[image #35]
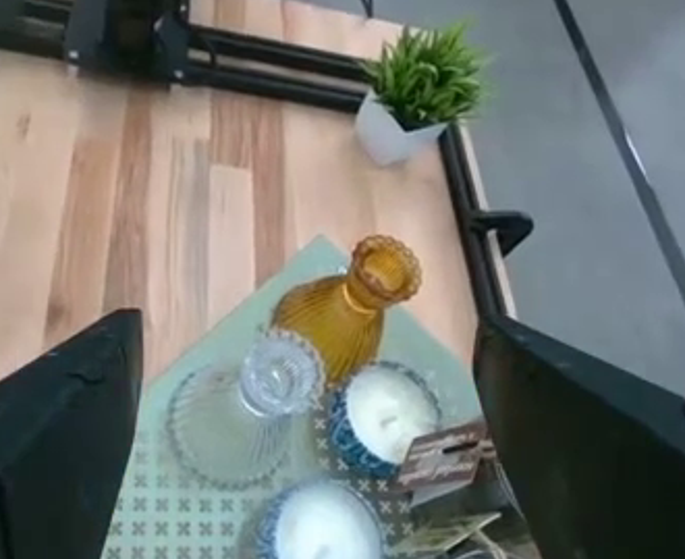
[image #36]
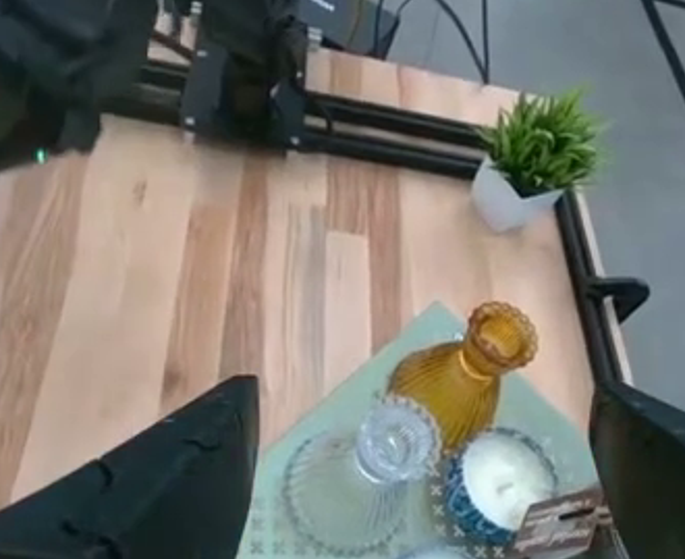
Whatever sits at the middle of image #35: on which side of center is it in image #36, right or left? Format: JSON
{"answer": "right"}
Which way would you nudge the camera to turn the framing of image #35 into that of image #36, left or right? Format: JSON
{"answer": "left"}
